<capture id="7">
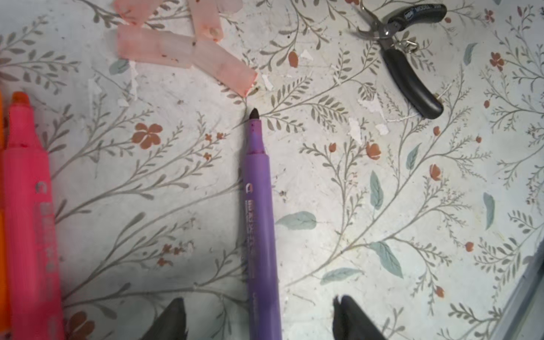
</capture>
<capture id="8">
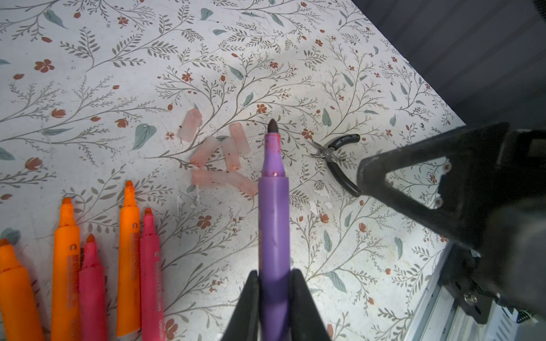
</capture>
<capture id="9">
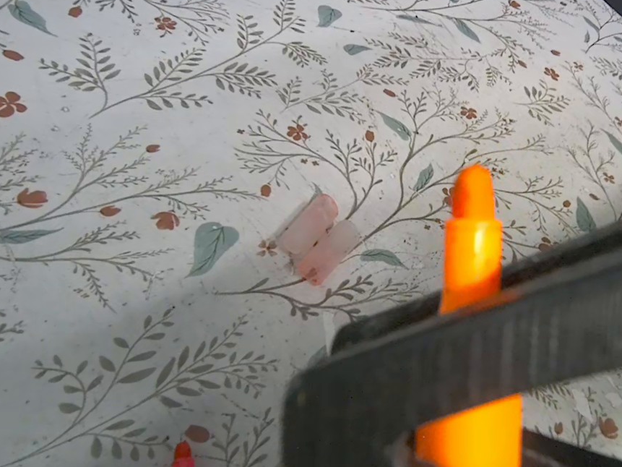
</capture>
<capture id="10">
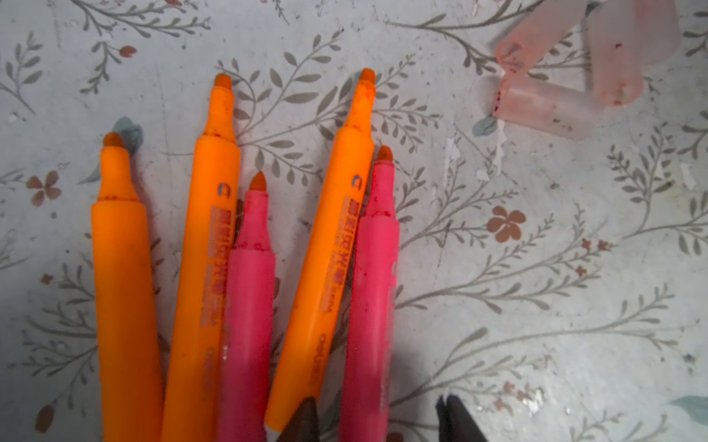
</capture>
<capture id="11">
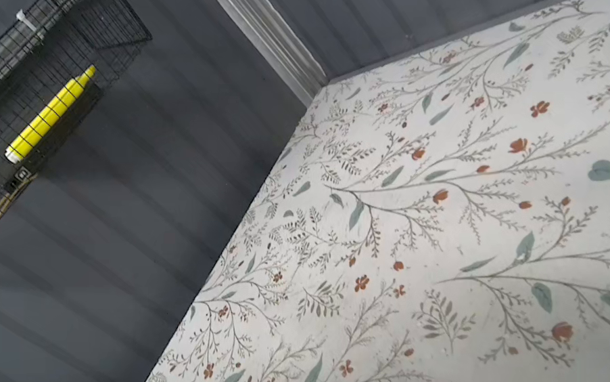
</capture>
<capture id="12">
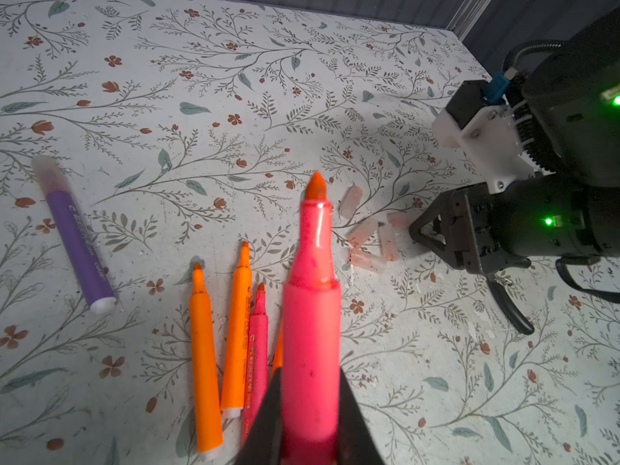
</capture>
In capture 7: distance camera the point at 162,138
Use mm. 127 millimetres.
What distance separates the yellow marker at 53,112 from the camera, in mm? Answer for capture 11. 441 millimetres.
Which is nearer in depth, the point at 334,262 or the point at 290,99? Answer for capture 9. The point at 334,262.
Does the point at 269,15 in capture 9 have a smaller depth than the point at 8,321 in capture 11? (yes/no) Yes.
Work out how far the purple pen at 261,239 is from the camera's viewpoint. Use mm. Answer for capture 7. 126 millimetres.
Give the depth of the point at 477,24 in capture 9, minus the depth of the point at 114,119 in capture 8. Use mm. 238 millimetres.
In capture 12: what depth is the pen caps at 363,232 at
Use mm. 274 millimetres.
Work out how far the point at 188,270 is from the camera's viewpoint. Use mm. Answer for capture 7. 122 millimetres.
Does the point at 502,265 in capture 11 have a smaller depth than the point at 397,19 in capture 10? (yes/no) No.
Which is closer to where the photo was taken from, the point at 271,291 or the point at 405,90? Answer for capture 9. The point at 271,291.
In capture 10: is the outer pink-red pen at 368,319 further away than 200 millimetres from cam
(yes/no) No.
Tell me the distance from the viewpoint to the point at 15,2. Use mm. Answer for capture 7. 113 millimetres.
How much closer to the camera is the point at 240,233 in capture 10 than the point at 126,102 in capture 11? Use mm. 533 millimetres.
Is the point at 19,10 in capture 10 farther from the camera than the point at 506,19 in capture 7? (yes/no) No.
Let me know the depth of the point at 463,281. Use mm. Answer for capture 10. 110 millimetres.
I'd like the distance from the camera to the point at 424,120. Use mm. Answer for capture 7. 196 millimetres.
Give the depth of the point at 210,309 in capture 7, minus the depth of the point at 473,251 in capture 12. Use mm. -83 millimetres.
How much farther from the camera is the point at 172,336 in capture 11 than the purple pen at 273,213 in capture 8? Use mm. 575 millimetres.
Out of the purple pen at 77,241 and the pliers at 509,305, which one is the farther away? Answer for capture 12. The pliers.
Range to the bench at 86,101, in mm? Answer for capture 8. 209 millimetres.
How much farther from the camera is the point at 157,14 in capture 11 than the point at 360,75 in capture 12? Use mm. 261 millimetres.
